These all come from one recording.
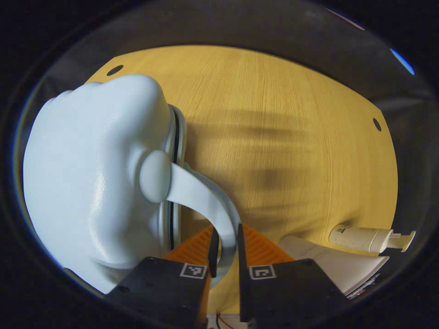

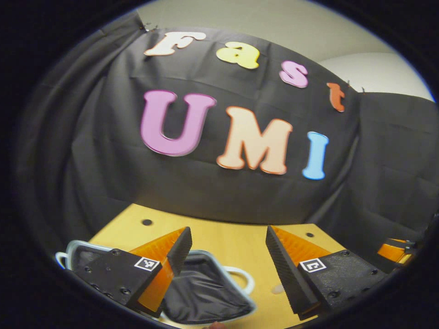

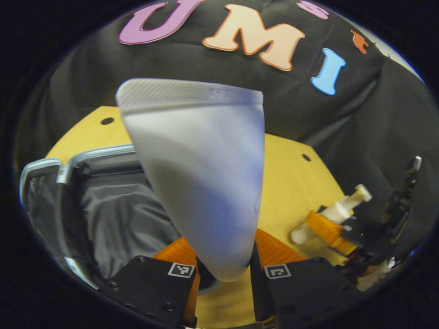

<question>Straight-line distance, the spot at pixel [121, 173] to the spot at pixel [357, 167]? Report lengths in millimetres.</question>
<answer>924 millimeters</answer>
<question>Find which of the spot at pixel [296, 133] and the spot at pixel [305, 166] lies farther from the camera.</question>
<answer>the spot at pixel [296, 133]</answer>
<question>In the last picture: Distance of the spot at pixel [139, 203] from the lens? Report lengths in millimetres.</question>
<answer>232 millimeters</answer>
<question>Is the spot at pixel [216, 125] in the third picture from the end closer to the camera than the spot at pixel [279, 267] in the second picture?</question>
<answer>no</answer>
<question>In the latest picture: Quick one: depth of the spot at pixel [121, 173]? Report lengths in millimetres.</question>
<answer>243 millimeters</answer>
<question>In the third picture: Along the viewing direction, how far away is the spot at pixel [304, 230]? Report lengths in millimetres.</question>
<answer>207 millimeters</answer>
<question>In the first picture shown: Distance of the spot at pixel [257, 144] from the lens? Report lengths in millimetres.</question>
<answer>203 millimeters</answer>
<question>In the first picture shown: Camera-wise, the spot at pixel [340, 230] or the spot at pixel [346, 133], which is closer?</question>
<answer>the spot at pixel [340, 230]</answer>
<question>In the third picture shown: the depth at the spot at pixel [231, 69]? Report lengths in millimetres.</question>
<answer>374 millimeters</answer>
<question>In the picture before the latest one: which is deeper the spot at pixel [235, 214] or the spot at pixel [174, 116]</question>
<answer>the spot at pixel [235, 214]</answer>
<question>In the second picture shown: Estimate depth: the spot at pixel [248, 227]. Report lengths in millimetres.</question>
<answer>632 millimeters</answer>
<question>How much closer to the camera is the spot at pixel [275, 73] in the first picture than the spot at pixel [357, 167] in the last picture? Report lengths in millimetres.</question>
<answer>250 millimeters</answer>
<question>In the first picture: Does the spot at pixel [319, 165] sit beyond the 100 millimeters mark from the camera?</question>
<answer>yes</answer>
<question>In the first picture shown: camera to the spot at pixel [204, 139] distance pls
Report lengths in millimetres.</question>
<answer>204 millimeters</answer>
